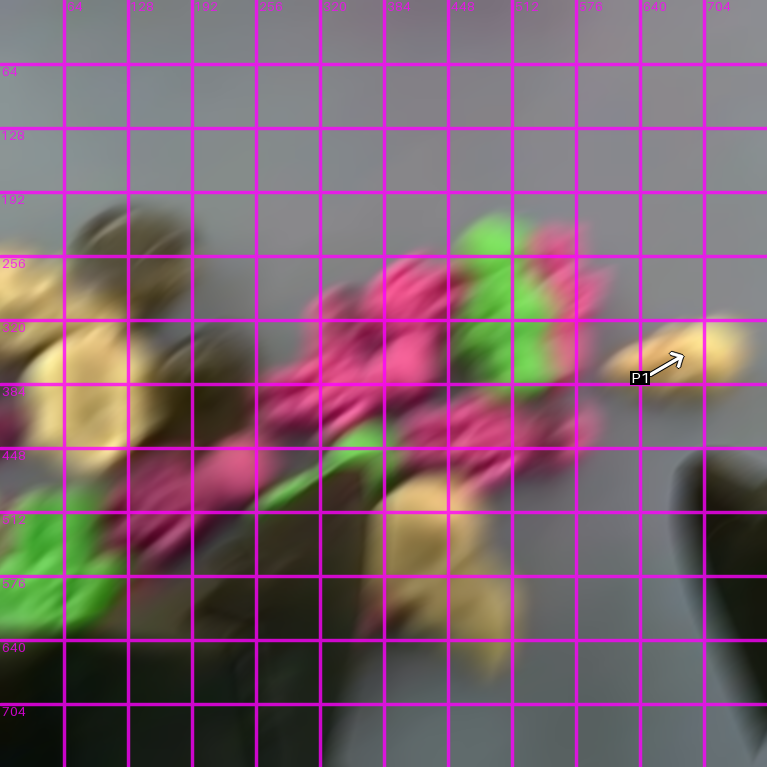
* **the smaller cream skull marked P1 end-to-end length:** 2.7cm
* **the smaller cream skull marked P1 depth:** 13.3cm
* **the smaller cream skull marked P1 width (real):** 1.5cm
